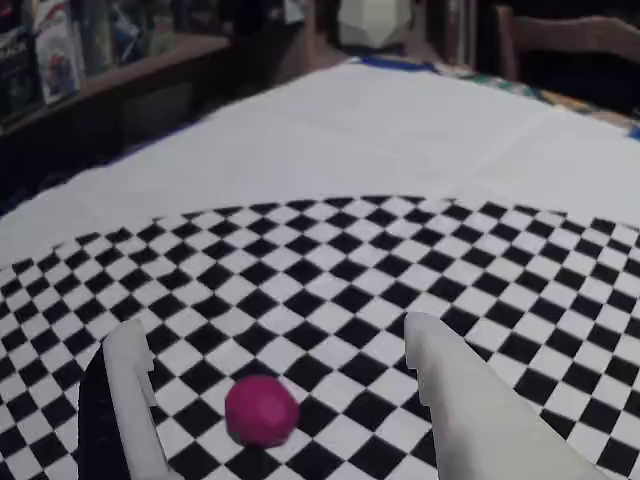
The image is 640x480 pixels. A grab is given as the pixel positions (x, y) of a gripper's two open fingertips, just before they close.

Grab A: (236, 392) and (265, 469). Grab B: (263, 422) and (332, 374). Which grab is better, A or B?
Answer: A

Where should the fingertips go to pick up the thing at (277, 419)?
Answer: [[208, 436], [323, 412]]

